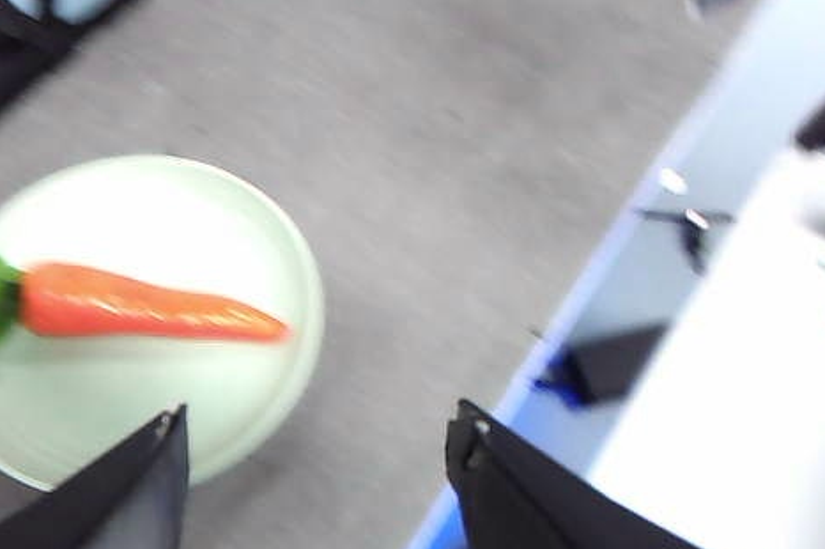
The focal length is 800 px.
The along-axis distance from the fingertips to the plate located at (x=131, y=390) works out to 27 cm.
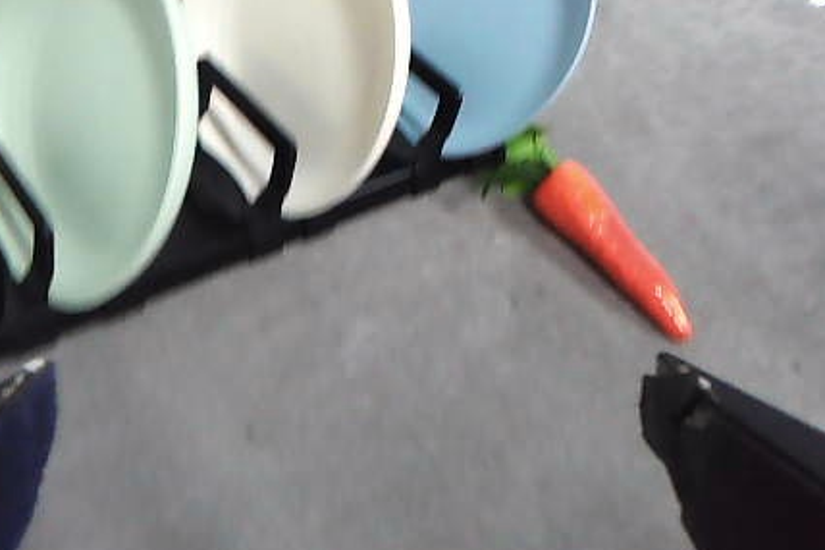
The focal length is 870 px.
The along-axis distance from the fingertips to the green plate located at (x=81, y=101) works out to 36 cm.
